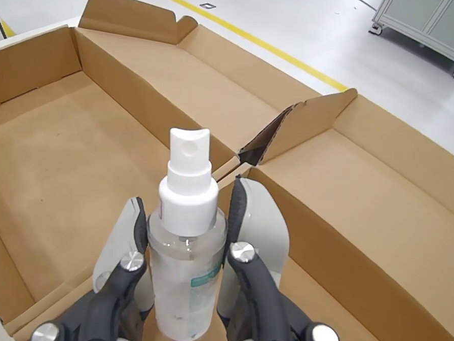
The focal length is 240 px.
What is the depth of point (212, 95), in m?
0.30
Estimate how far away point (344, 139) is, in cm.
31.4
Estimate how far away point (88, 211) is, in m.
0.25
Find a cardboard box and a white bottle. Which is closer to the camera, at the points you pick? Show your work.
Cardboard box: pixel (40, 135), depth ≈ 30.2 cm
White bottle: pixel (187, 228), depth ≈ 10.3 cm
Compare the depths: 10.3 < 30.2
Closer to the camera: white bottle
